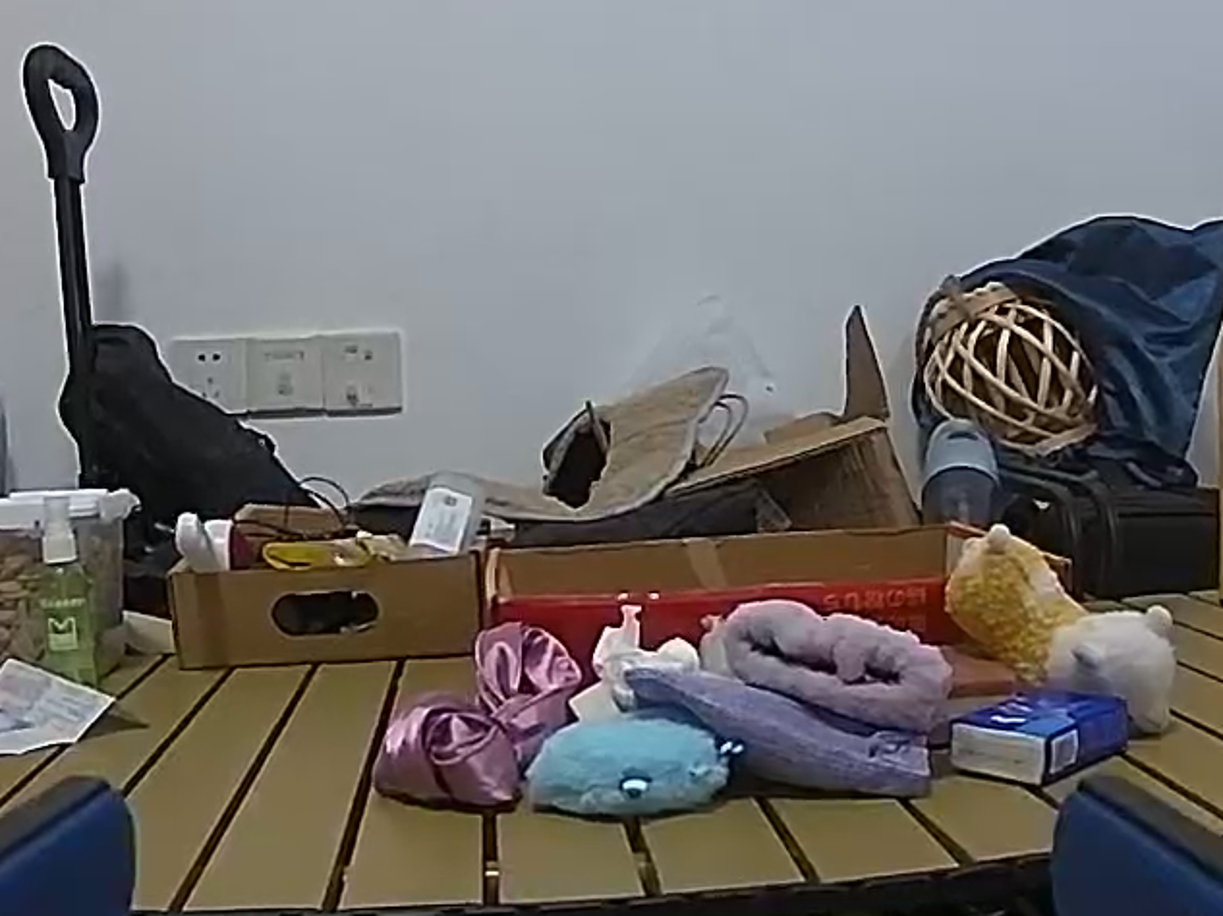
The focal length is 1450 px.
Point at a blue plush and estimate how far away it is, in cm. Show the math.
Location: (621, 764)
Edges: (530, 768), (727, 768)
Size in the image = 727 - 530 = 197 px
Real size: about 8.4 cm
Depth = focal length * real size / size in the image = 1450 * 8.4 / 197 = 61.8 cm
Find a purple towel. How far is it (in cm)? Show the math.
Location: (793, 746)
Edges: (636, 697), (928, 786)
Size in the image = sqrt((928 - 636)^2 + (786 - 697)^2) = 305 px
Real size: about 13.4 cm
Depth = focal length * real size / size in the image = 1450 * 13.4 / 305 = 63.7 cm
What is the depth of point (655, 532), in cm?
108.1
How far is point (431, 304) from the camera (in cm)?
157.6
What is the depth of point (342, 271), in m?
1.568
